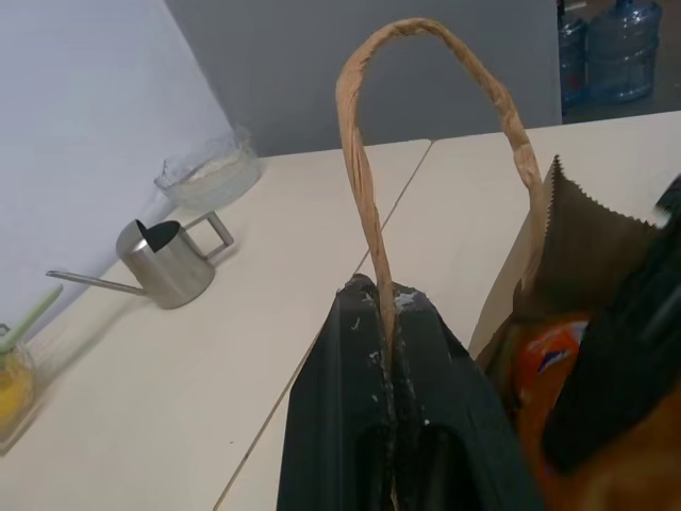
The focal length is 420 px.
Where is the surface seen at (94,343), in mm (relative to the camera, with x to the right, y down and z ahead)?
(-272, 94, 457)

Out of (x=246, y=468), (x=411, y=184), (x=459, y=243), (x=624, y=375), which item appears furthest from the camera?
(x=411, y=184)

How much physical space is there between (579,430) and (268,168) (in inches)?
24.82

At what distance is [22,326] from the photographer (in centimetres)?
37.7

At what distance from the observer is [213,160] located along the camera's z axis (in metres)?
0.712

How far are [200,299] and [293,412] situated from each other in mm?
414

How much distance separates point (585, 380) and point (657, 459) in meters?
0.040

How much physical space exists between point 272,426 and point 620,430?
0.784 feet

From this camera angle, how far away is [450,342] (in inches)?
2.72

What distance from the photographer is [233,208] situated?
603 mm

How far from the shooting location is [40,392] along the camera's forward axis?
0.419 meters

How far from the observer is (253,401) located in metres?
0.314

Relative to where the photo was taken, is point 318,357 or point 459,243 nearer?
point 318,357

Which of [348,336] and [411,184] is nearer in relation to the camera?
[348,336]

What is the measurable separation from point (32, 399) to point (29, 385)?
0.046 ft

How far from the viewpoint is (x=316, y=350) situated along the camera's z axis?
0.231 ft

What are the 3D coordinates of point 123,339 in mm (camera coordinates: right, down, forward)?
(-231, 87, 444)

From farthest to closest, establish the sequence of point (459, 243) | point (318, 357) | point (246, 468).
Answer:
point (459, 243) → point (246, 468) → point (318, 357)

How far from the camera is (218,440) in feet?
0.976

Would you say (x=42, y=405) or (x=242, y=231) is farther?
(x=242, y=231)

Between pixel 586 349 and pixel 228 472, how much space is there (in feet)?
0.821

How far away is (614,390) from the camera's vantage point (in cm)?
9.6

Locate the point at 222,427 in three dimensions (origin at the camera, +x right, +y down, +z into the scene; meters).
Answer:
(-0.086, 0.124, 0.306)
